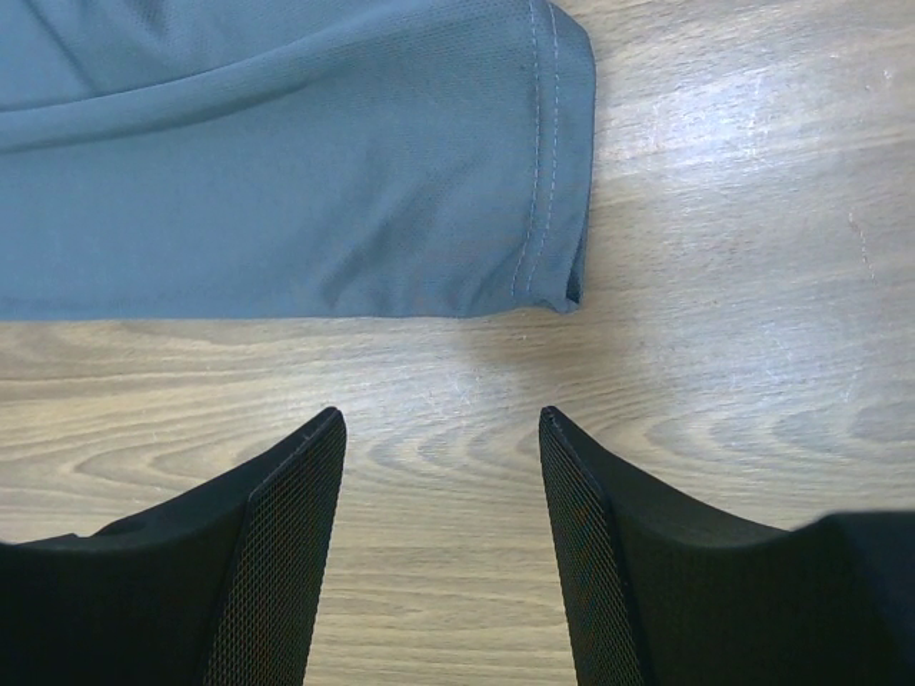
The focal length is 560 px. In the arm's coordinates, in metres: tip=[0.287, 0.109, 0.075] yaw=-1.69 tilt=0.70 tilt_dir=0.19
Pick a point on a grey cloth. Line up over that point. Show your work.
Grey cloth: at (220, 157)
Spot straight below the gripper: (486, 364)
Offset right in the picture ~ -0.102 m
Offset up in the picture ~ 0.076 m
Picture right, in the arm's axes = (cos(yaw), sin(yaw)) = (cos(-1.69), sin(-1.69)) = (-0.119, -0.993)
Picture up, in the arm's axes = (-sin(yaw), cos(yaw)) = (0.993, -0.119)
Move = offset right * picture right + offset up * picture up = -0.102 * (-0.119, -0.993) + 0.076 * (0.993, -0.119) = (0.088, 0.092) m
Goal = tip + move = (0.287, 0.109) + (0.088, 0.092) = (0.375, 0.201) m
Distance to move = sqrt(0.088**2 + 0.092**2) = 0.127 m
Lined up to begin with (within 0.02 m)? 0.127 >= 0.02, so no
